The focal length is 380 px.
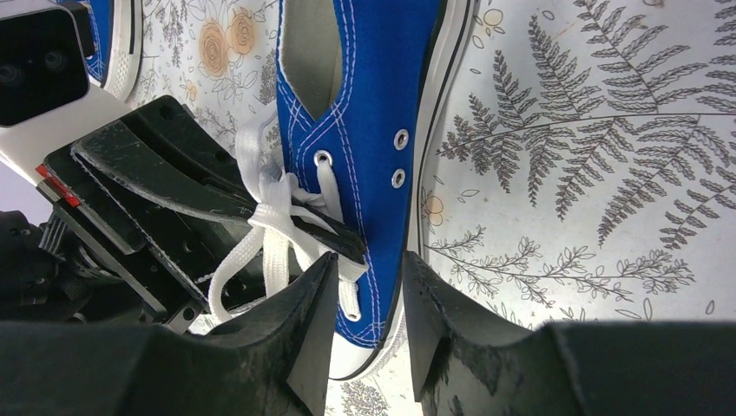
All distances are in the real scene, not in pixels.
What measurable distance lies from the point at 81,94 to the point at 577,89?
21.6 centimetres

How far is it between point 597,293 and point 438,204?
8.3 centimetres

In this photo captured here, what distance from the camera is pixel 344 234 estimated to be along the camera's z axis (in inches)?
6.44

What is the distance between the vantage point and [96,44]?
339 mm

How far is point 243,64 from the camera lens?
10.55 inches

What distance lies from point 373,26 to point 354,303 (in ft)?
0.42

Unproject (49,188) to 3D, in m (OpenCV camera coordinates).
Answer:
(-0.131, -0.010, 0.150)

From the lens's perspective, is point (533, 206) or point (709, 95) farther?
point (533, 206)

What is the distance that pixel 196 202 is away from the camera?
158 millimetres

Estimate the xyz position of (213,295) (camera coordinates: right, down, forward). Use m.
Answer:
(-0.070, 0.037, 0.165)

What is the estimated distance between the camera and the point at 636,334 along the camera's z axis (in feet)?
0.11

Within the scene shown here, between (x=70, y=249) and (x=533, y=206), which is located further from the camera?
(x=70, y=249)

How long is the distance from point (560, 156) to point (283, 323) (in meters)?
0.13

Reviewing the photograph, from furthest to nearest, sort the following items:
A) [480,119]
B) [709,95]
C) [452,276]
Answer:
[452,276] > [480,119] > [709,95]

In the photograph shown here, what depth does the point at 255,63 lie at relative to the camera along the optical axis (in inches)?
10.19

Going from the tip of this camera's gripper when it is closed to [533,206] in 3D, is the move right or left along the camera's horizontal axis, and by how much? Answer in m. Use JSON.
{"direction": "right", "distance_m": 0.073}

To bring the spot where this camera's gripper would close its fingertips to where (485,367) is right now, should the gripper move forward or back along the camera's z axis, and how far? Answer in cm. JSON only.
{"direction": "back", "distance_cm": 10.2}

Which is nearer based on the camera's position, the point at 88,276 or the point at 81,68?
the point at 81,68

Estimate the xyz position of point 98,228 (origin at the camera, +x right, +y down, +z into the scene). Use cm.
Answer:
(-11.9, 0.7, 16.2)

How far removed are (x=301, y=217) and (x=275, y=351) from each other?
10.6 centimetres

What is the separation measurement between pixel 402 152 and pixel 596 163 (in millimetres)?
77

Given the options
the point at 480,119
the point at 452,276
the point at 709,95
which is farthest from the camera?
the point at 452,276

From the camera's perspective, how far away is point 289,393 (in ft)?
0.21

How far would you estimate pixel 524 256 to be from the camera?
0.18 metres

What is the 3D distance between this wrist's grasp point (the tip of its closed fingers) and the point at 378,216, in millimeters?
25

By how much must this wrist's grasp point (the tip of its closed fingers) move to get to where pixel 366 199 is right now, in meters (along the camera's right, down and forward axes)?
(-0.001, -0.024, 0.014)

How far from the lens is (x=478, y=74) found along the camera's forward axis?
16.7 cm
